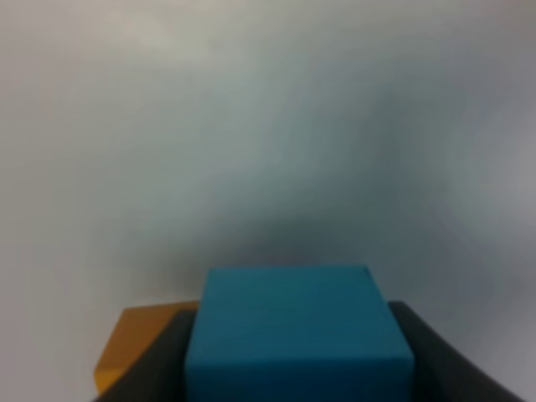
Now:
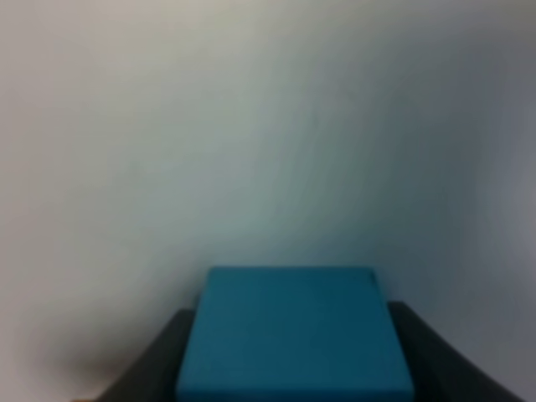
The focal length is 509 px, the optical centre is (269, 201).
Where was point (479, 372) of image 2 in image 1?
on the gripper
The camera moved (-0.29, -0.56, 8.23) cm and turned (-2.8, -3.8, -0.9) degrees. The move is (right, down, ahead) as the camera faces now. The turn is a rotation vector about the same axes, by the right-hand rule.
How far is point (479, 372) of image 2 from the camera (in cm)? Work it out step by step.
In image 1: it moves with the camera, so can't triangulate
Depth ≈ 10.1 cm
